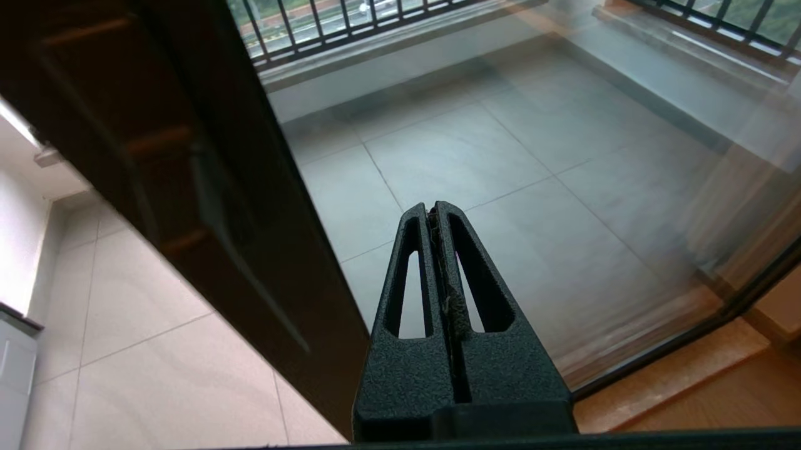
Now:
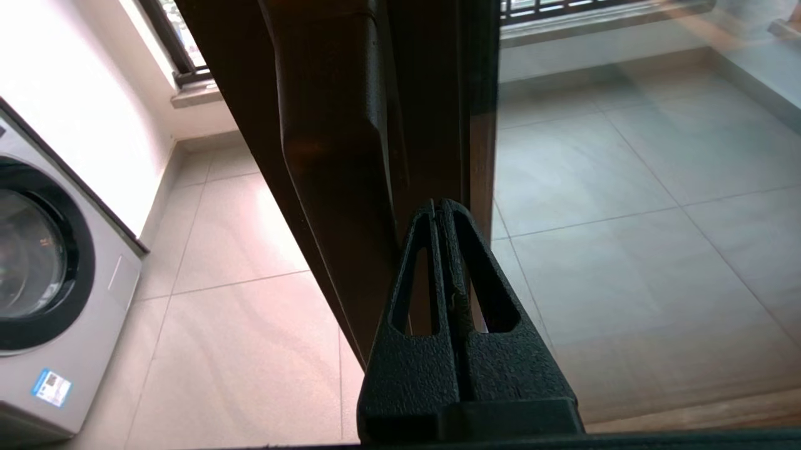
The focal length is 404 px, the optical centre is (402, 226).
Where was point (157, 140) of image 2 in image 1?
[27, 206]
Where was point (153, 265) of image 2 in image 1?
[51, 341]
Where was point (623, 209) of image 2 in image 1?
[507, 187]
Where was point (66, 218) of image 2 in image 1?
out of view
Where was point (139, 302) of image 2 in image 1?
[42, 384]
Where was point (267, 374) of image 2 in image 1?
[203, 419]
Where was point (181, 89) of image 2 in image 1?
[45, 145]
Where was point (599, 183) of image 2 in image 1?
[484, 167]
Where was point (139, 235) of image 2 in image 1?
[26, 312]
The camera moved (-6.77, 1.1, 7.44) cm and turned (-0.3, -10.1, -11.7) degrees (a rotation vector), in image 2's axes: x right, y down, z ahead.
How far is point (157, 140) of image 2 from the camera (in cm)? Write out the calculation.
Same point in image 1: (27, 206)
Lens distortion: small
Corrected for the turn = (27, 206) rotated by (0.3, 10.1, 11.7) degrees = (151, 147)
Parallax in y = 147 - 140 = 7 px, too small to triangulate
Depth ~ 163.8 cm
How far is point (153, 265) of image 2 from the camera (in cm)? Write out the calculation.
Same point in image 1: (51, 341)
Lens distortion: small
Corrected for the turn = (51, 341) rotated by (0.3, 10.1, 11.7) degrees = (147, 267)
Parallax in x = 147 - 153 = -6 px, too small to triangulate
Depth ~ 143.8 cm
